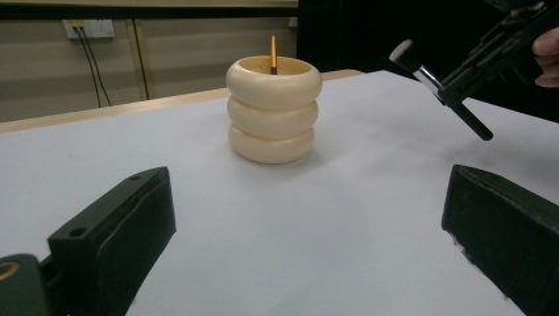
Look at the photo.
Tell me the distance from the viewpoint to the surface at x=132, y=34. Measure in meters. 1.282 meters
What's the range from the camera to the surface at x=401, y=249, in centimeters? 22.7 centimeters
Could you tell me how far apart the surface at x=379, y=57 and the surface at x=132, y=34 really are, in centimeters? 112.6 centimeters
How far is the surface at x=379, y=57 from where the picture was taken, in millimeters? 1311 millimeters
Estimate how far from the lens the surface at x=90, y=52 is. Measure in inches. 47.8 inches
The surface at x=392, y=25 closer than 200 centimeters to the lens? yes
